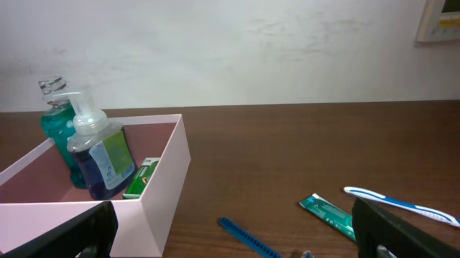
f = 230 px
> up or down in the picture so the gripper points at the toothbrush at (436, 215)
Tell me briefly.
Down from the camera's view.
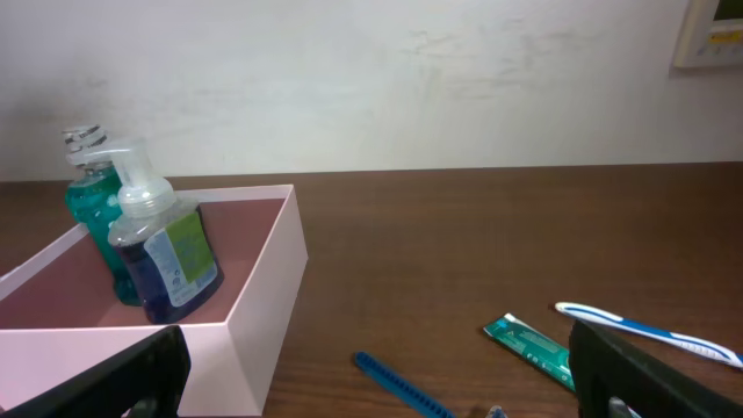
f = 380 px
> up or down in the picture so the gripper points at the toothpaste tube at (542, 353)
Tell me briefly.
Down from the camera's view.
